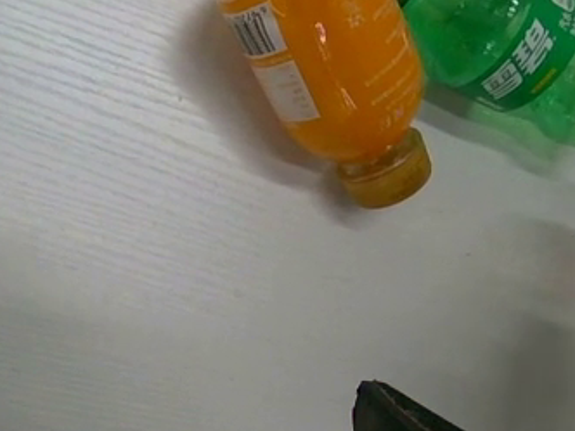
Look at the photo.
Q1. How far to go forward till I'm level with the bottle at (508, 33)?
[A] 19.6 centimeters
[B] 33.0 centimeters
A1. [A] 19.6 centimeters

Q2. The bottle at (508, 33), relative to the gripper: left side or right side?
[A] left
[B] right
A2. [B] right

